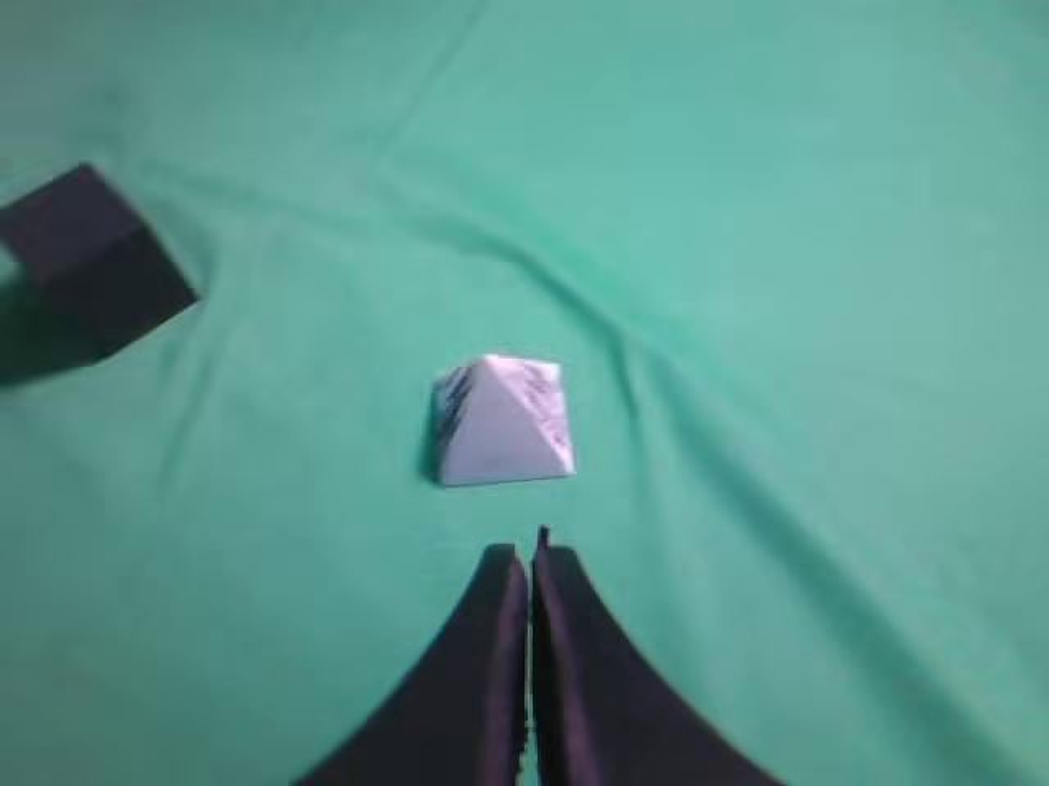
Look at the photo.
The physical width of the pyramid near column 500, row 423 comes out to 6.5 centimeters.
The distance between the lens and the cube near column 92, row 256 is 36.0 centimeters.
Checking the table near column 772, row 329 against the pyramid near column 500, row 423, the one with less depth is the pyramid.
